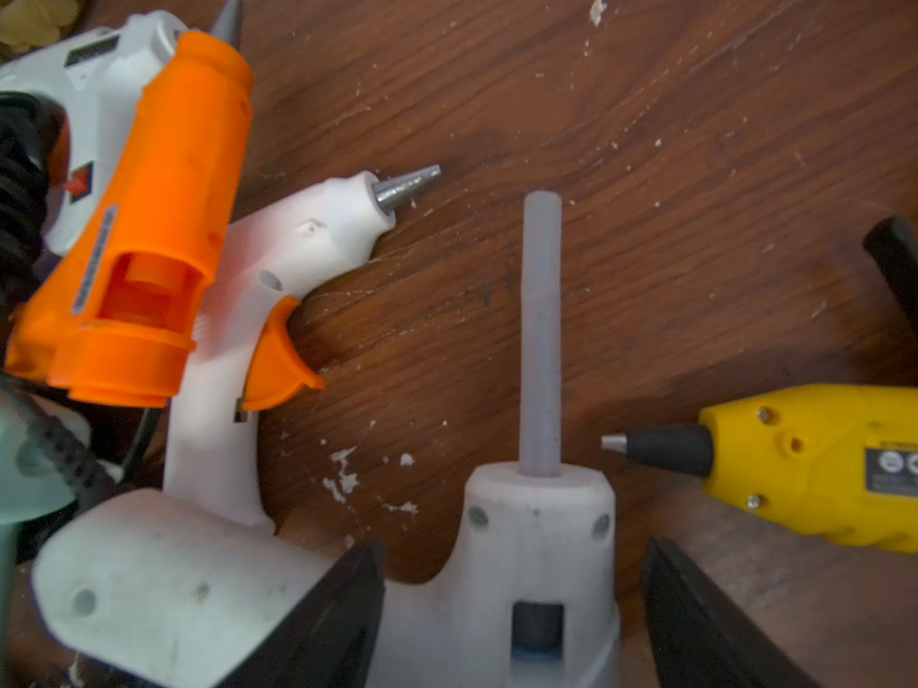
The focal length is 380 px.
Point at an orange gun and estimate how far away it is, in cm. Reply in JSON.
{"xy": [150, 238], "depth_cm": 10.6}
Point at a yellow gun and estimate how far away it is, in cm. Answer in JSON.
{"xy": [883, 471], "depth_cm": 8.8}
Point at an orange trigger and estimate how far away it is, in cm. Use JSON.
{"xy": [277, 370], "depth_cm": 14.2}
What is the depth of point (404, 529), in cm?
13.6
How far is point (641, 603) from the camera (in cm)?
11.7
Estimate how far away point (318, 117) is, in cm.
16.9
